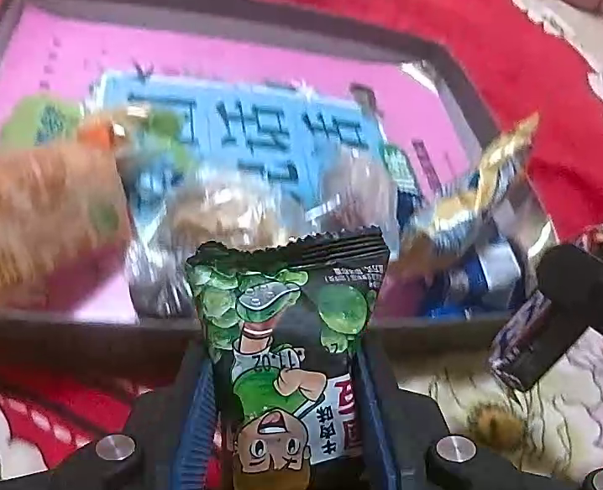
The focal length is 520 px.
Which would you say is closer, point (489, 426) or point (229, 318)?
point (229, 318)

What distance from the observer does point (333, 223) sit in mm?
205

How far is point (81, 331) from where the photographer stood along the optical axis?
152 mm

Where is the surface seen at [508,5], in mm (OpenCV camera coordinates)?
(248, -281, 533)

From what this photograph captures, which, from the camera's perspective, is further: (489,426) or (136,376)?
(489,426)

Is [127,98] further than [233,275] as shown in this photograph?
Yes

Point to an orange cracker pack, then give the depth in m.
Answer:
(9, 229), 0.145 m

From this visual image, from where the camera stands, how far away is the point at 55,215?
162mm

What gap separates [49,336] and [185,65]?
0.194 meters

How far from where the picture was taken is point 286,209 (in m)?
0.211

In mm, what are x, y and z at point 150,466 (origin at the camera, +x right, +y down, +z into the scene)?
(-24, 37, 77)

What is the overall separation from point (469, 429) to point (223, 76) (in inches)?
9.16

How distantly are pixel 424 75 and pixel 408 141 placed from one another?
76mm

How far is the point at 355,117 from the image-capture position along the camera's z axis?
0.313 meters

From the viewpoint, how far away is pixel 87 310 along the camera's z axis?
0.184m

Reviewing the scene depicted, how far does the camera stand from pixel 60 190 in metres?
0.163

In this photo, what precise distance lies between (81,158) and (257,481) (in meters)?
0.132

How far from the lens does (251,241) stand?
196 millimetres
